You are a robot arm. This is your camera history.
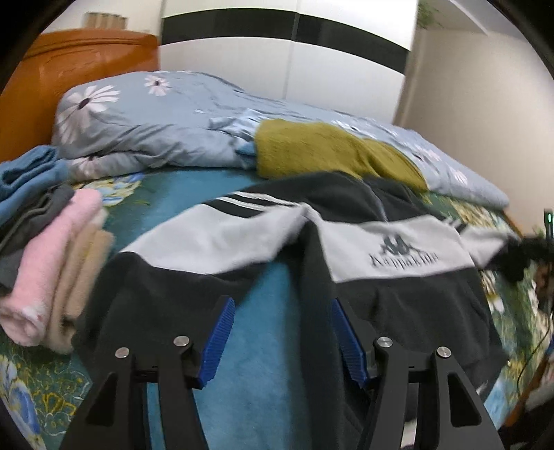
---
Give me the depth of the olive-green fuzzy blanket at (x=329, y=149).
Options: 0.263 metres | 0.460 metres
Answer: 0.460 metres
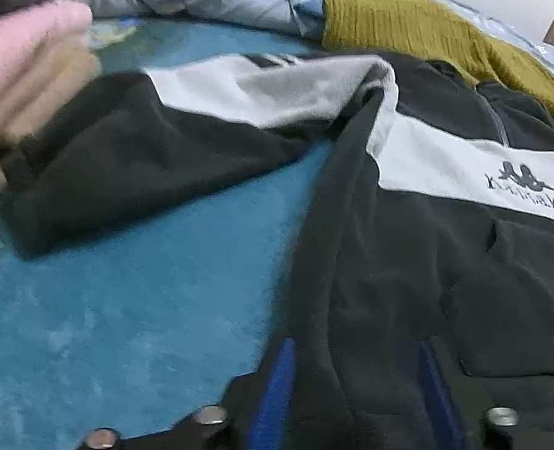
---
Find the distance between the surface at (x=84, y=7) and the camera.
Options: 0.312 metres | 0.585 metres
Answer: 0.312 metres
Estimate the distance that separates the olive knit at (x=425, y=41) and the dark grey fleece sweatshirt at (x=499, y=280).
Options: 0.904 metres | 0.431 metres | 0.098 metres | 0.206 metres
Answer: 0.431 metres
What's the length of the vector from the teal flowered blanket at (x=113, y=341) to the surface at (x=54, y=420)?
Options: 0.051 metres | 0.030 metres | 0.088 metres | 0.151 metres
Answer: 0.051 metres
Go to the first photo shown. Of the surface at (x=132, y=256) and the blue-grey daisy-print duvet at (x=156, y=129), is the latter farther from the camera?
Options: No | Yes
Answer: Yes
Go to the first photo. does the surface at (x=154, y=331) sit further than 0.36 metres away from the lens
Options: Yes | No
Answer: No
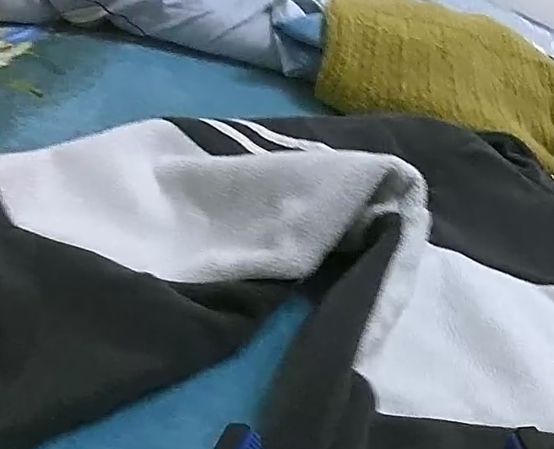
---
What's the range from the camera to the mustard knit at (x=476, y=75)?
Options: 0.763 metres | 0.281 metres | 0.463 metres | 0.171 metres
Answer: 0.463 metres
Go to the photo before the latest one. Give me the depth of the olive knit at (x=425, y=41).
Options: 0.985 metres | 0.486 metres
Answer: 0.486 metres
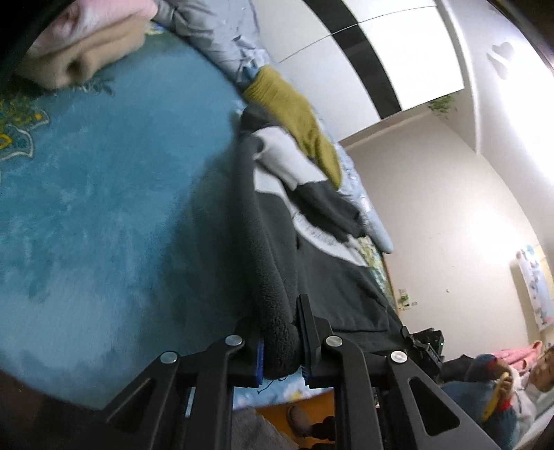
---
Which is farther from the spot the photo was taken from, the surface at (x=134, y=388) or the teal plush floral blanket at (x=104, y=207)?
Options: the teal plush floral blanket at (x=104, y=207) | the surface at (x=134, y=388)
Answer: the teal plush floral blanket at (x=104, y=207)
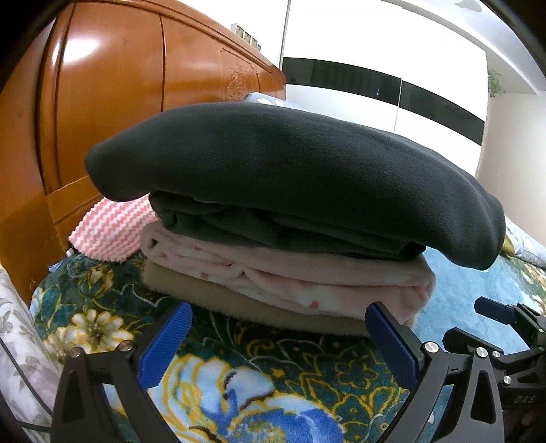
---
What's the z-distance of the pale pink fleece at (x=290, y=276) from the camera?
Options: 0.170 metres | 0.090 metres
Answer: 0.170 metres
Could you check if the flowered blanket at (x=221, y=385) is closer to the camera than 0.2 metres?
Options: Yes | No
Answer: Yes
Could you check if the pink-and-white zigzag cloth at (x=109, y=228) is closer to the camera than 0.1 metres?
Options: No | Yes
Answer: No
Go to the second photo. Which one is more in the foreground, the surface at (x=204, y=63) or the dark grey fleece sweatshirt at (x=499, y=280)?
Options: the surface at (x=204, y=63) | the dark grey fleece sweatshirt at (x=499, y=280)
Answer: the dark grey fleece sweatshirt at (x=499, y=280)
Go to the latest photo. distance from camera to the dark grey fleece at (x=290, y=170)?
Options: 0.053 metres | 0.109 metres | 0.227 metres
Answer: 0.109 metres
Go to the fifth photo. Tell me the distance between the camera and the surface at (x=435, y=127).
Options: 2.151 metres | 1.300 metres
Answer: 1.300 metres
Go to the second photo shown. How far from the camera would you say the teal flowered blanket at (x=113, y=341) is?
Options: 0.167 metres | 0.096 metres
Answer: 0.167 metres
